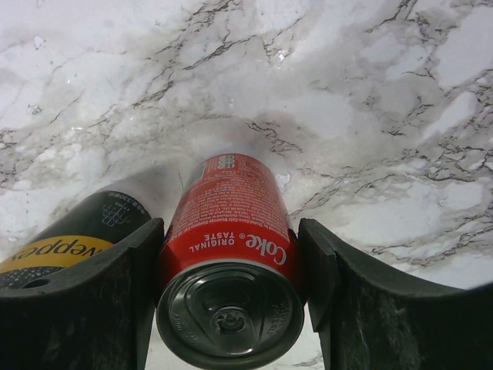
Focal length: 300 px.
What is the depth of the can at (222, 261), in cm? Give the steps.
True span: about 5.5 cm
Endpoints: (158, 261), (301, 261)
Span in the image = 301 - 158 = 143 px
Distance from the camera = focal length * true span / span in the image = 300 * 5.5 / 143 = 11.5 cm
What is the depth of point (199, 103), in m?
0.19
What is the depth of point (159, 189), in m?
0.21
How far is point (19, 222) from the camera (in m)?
0.22
